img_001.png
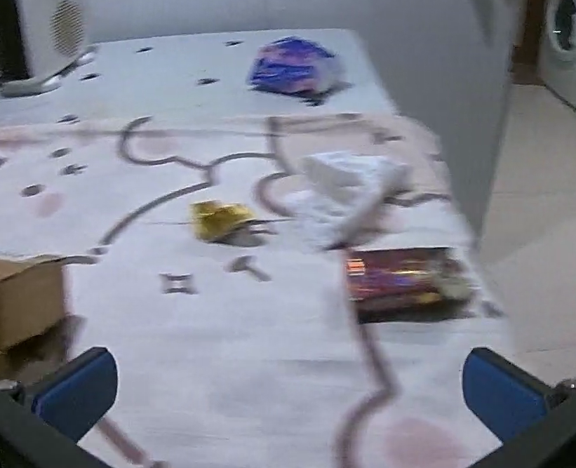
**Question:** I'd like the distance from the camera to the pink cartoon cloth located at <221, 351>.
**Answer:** It's 370 mm away.

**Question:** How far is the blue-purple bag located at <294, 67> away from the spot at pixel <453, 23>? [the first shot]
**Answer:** Just about 571 mm.

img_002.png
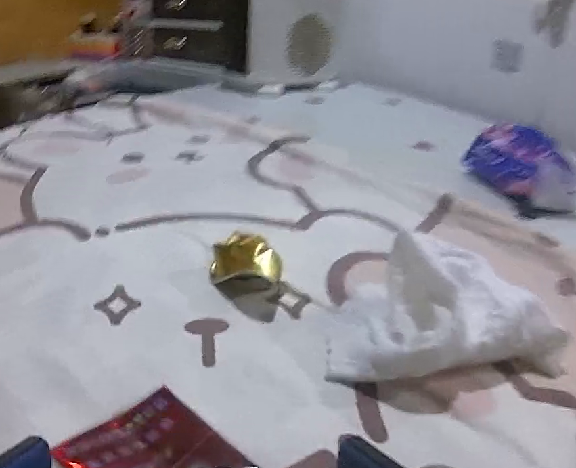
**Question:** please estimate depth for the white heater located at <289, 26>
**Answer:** Approximately 802 mm.

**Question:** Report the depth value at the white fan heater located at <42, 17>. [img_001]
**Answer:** Roughly 789 mm from the viewpoint.

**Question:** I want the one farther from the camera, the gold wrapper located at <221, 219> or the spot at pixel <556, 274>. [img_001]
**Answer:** Farther: the spot at pixel <556, 274>

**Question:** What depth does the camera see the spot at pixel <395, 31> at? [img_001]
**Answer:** That's 1120 mm.

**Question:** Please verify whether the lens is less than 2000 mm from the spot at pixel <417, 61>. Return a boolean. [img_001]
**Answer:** True

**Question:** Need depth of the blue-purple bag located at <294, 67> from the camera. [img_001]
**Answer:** Estimated at 745 mm.

